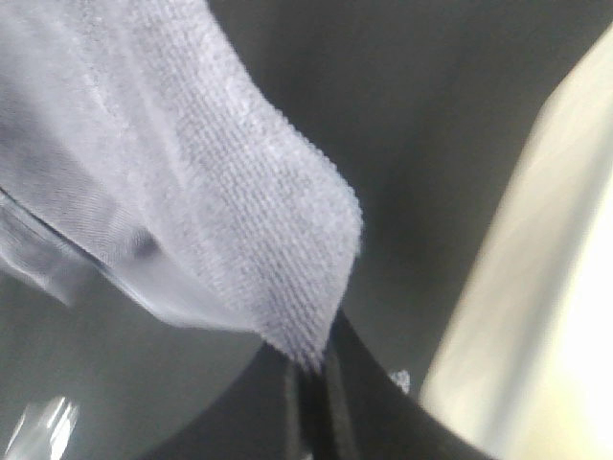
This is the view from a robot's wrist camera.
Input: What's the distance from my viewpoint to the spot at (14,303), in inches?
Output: Looking through the camera, the spot at (14,303) is about 16.6 inches away.
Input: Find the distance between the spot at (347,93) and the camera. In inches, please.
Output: The depth of the spot at (347,93) is 17.8 inches.
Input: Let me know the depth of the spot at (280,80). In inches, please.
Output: From the viewpoint of this photo, the spot at (280,80) is 18.0 inches away.
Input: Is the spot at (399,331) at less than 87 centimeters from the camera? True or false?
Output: True.
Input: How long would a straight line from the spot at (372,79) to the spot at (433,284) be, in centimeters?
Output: The 3D distance between the spot at (372,79) and the spot at (433,284) comes to 19.8 centimeters.
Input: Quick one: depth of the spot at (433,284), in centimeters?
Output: Along the camera's viewing axis, the spot at (433,284) is 42.0 centimeters out.
